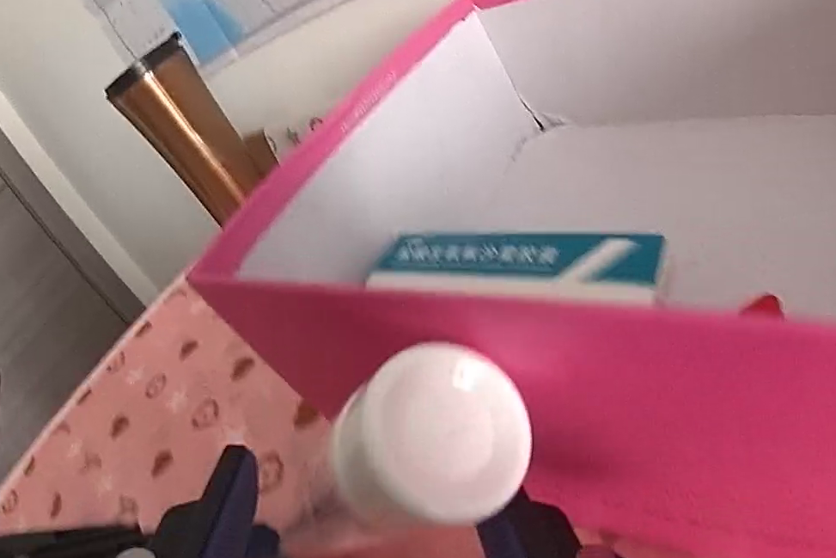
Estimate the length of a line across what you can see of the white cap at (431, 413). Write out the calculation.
Actual size ≈ 2.9 cm
Edge pixels: (430, 524), (433, 344)
Size in pixels = √((433 - 430)² + (524 - 344)²) = 180 px
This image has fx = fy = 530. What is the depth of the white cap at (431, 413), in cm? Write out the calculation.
Depth = focal length × actual size / size in pixels = 530 × 2.9 / 180 = 8.5 cm
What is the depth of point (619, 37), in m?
0.23
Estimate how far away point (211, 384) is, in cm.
32.2
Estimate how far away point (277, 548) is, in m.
0.20
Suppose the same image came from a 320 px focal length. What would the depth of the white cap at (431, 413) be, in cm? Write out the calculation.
Depth = focal length × actual size / size in pixels = 320 × 2.9 / 180 = 5.2 cm
